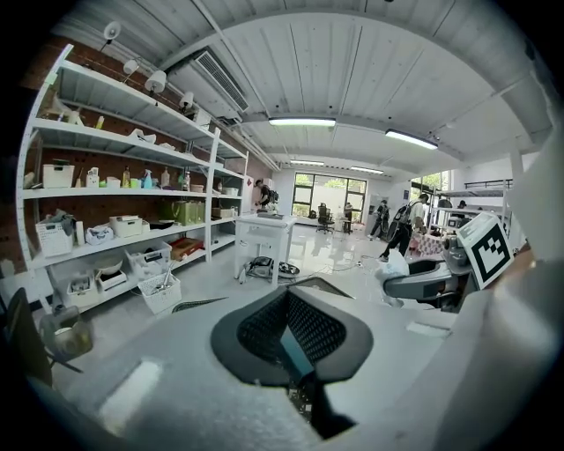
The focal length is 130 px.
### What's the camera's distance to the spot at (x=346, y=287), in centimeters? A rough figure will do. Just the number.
158

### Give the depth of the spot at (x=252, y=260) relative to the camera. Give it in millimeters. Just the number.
2138

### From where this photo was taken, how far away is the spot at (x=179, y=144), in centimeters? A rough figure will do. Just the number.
155

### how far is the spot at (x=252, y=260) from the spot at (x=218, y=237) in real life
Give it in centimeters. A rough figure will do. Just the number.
88

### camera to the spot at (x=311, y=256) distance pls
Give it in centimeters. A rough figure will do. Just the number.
256

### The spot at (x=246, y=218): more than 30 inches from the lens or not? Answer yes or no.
Yes.

